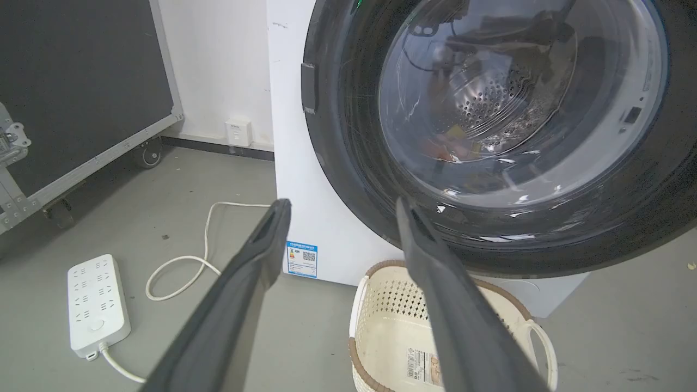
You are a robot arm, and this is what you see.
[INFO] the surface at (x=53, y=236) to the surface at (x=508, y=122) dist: 1.13 metres
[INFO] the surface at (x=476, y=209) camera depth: 0.42 metres
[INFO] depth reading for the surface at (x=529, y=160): 0.41 metres
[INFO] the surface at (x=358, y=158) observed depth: 0.40 metres
